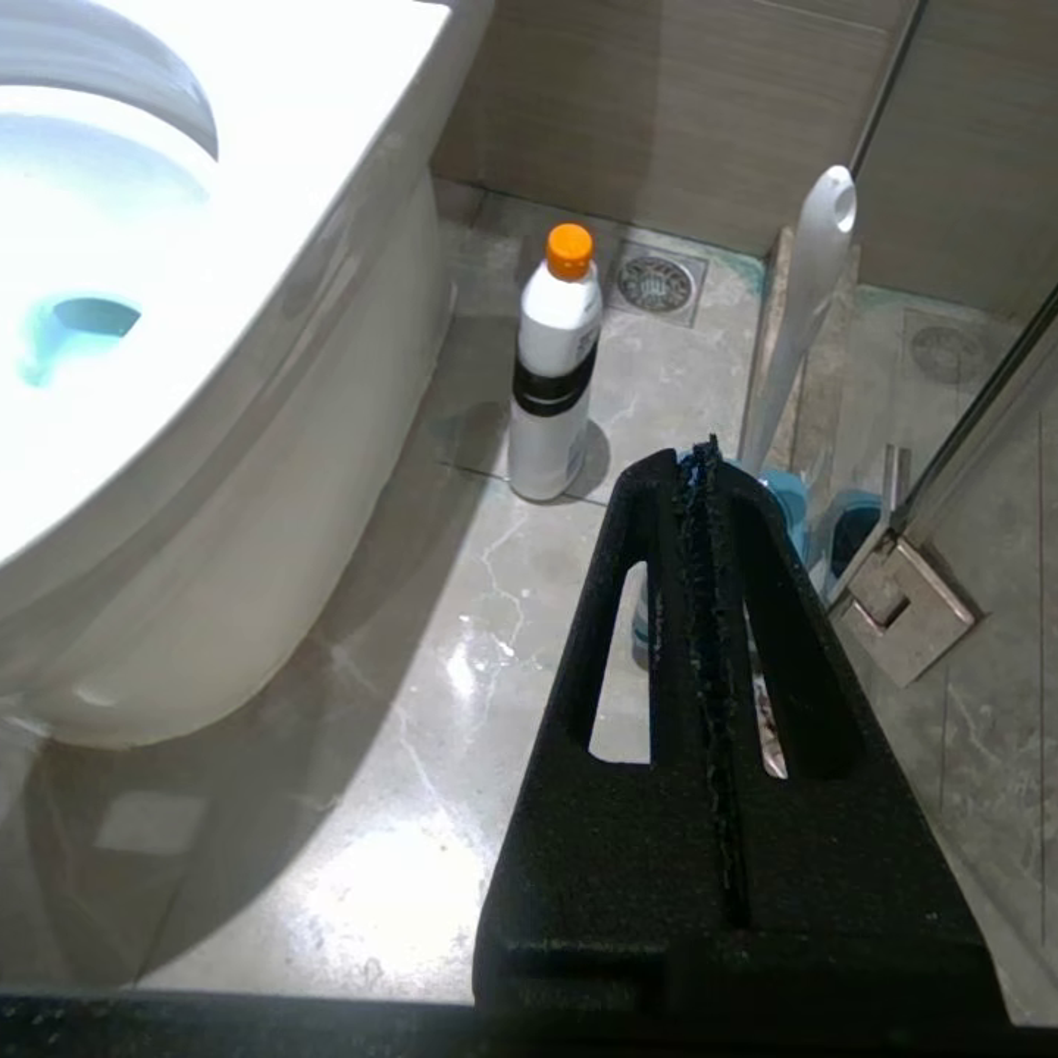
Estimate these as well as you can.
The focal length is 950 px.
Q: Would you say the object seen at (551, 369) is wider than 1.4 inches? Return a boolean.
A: true
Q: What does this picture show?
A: A black gripper reaches over a tiled bathroom floor with a white toilet on the left, a capped bottle standing near a floor drain, and a white-handled tool beside a glass panel.
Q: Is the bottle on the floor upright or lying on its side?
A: Upright
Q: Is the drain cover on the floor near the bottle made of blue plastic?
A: No, it looks like silver metal.
